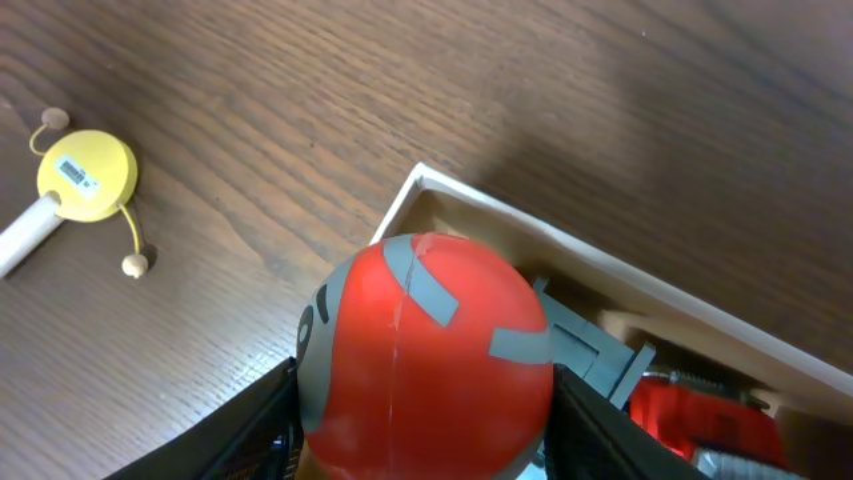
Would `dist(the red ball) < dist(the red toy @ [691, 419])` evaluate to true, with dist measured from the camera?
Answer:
yes
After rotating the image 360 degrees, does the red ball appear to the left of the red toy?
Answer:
yes
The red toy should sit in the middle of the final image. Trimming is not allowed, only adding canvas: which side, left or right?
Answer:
right
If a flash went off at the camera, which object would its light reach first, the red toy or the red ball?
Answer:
the red ball
